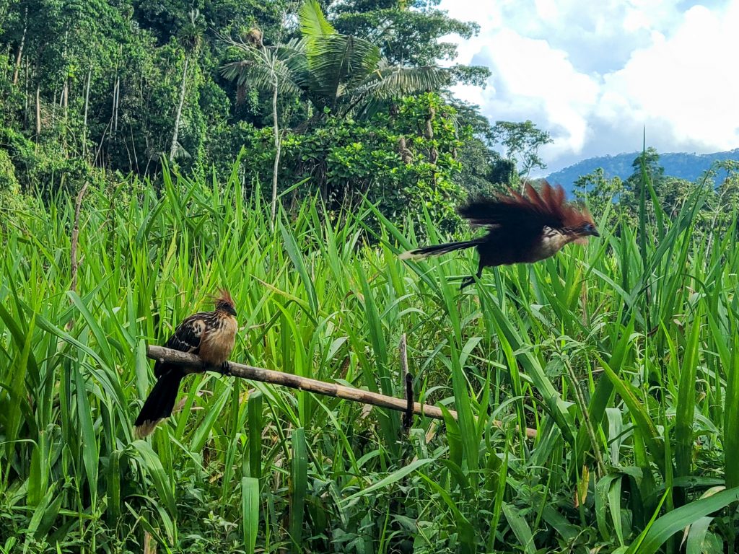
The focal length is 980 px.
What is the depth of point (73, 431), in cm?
398.2
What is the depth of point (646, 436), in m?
3.392
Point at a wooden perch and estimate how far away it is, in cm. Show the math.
Pixel: (300, 382)
Opposite edges: (146, 350), (533, 433)
Span in pixels = sqrt((533 - 146)**2 + (433 - 350)**2) = 396 px
Real span ~ 125.0 cm
Distance from the camera = focal length * real span / span in pixels = 980 * 125.0 / 396 = 309.3 cm
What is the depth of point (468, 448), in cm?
362.1
